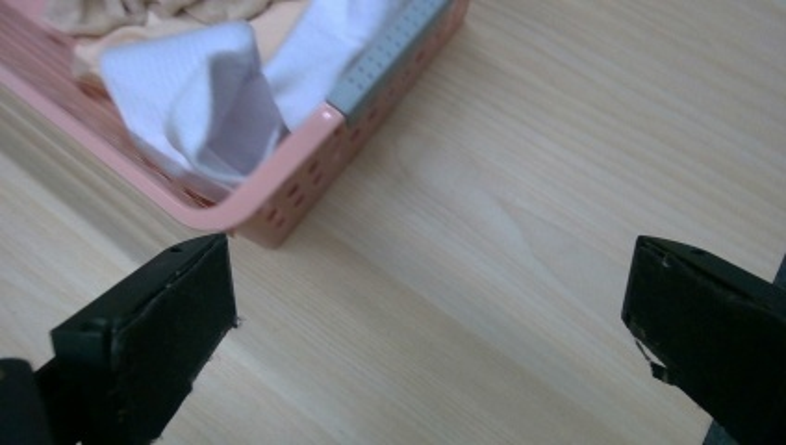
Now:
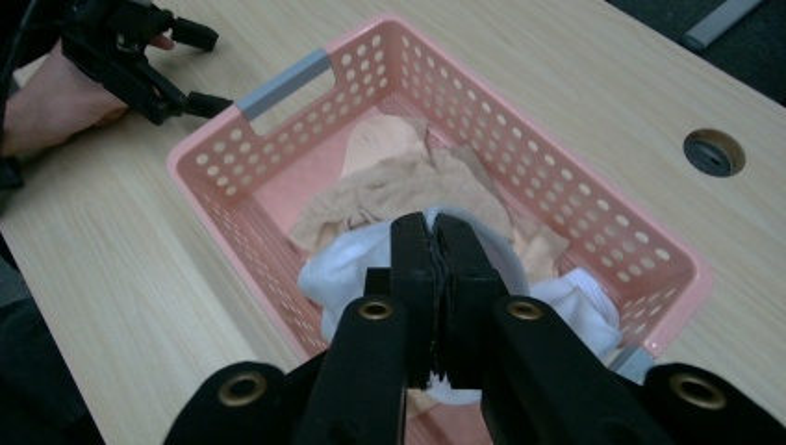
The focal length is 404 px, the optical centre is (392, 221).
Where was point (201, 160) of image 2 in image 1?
out of view
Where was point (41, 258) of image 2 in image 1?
out of view
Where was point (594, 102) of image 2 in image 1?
out of view
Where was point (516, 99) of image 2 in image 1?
out of view
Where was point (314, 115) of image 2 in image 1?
out of view
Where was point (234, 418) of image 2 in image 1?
on the gripper
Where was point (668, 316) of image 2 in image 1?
out of view
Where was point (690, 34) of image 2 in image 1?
out of view
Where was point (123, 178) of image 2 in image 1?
out of view
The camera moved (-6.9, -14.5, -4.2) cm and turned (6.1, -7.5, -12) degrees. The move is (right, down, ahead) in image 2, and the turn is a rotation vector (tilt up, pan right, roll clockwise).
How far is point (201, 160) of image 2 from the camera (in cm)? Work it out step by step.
Match in image 1: out of view, so can't triangulate
Estimated depth ≈ 29.2 cm
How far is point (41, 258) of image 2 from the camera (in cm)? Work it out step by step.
Match in image 1: out of view, so can't triangulate
Estimated depth ≈ 34.3 cm
